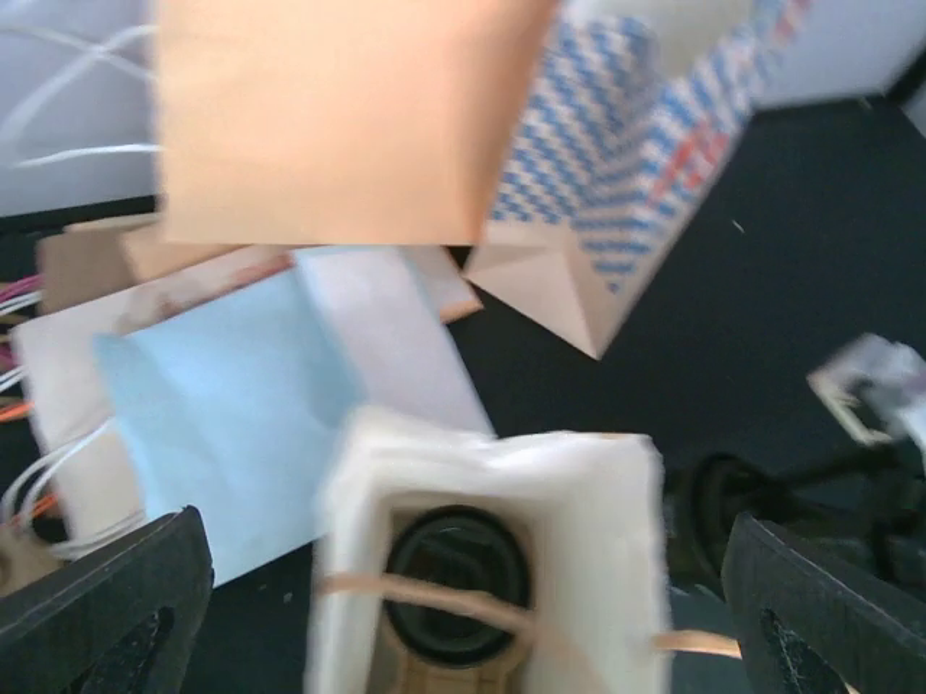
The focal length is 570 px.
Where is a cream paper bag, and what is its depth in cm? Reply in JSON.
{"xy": [355, 122], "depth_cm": 40.2}
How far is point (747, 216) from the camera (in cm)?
62.3
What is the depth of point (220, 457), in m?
0.417
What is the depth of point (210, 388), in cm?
43.6
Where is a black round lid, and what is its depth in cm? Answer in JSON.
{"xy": [457, 548], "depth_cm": 33.2}
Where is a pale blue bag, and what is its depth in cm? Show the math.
Location: (233, 393)
Edge pixels: (204, 305), (289, 551)
Size in the image = √((289 - 204)² + (551 - 305)²) = 260 px
Actual size ≈ 20.4 cm
Depth = focal length · actual size / size in the image = 570 · 20.4 / 260 = 44.7 cm
